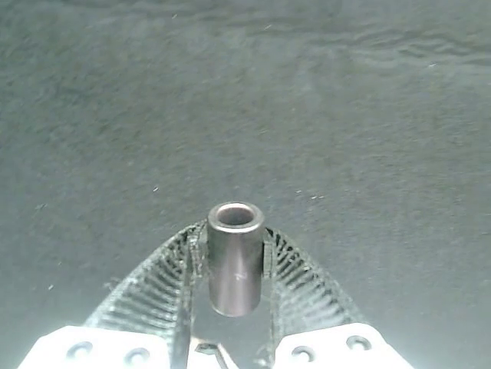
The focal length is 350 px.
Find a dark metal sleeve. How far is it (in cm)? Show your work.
Location: (236, 257)
Edges: (236, 202), (236, 316)
Size in the image = 316 - 202 = 114 px
Real size ≈ 4.2 cm
Distance = focal length · real size / size in the image = 350 · 4.2 / 114 = 12.9 cm
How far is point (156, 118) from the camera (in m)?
0.23
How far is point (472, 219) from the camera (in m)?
0.26
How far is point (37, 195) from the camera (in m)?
0.23
